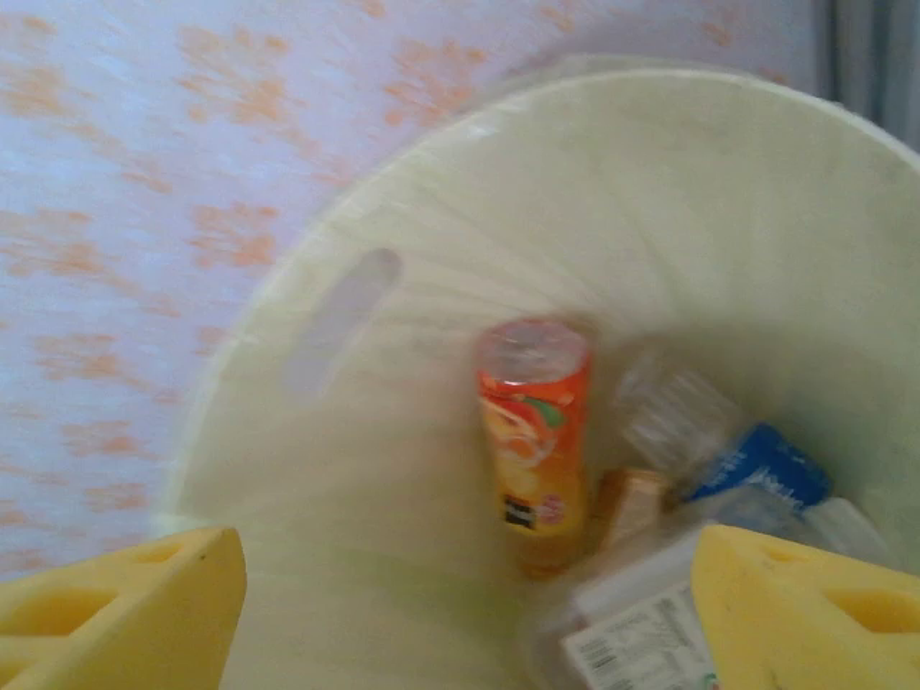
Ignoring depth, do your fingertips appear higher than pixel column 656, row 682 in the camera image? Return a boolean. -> true
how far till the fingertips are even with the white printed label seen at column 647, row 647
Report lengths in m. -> 0.10 m
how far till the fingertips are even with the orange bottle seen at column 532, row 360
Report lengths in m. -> 0.20 m
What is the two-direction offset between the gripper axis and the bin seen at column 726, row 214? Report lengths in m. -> right: 0.10 m; up: 0.02 m
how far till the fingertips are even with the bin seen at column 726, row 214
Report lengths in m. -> 0.15 m
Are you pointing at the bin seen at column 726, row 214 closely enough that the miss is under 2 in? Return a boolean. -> false
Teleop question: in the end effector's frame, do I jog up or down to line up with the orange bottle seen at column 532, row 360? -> down
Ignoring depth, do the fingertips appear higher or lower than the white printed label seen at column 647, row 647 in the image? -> higher
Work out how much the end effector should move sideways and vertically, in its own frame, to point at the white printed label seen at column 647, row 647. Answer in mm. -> right: 81 mm; down: 160 mm
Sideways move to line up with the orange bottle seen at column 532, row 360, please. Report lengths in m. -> right: 0.04 m
